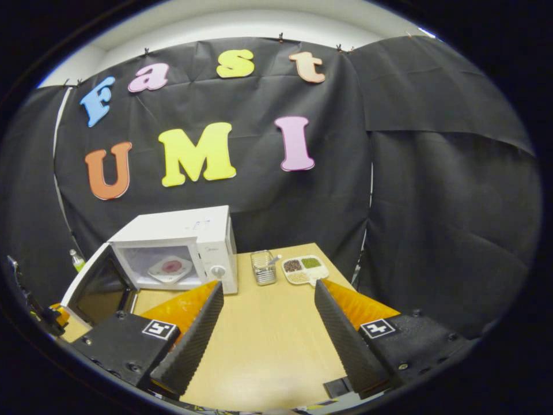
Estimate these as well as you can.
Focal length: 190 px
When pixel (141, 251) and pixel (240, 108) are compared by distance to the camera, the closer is pixel (141, 251).
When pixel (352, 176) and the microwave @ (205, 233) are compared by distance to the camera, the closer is the microwave @ (205, 233).
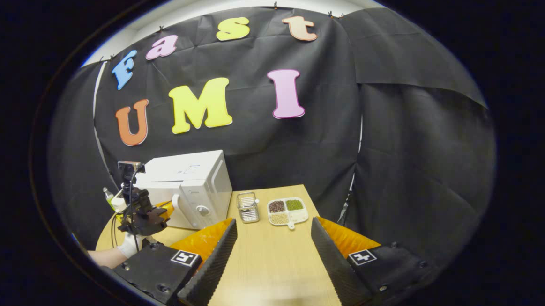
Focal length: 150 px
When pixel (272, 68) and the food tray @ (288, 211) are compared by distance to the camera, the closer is the food tray @ (288, 211).
